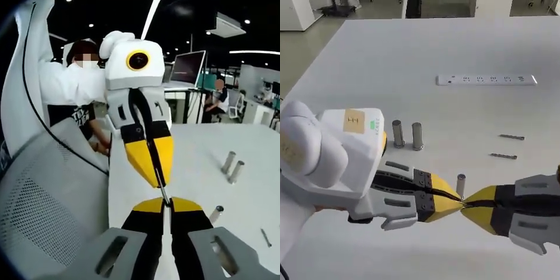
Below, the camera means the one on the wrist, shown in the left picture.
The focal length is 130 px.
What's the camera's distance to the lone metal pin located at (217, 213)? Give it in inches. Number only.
5.5
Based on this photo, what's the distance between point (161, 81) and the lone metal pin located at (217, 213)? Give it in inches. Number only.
8.3
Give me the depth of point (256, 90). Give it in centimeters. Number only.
312.9
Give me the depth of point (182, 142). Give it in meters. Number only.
0.441
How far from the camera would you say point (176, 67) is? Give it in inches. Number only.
31.8
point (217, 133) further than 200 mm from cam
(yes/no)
Yes
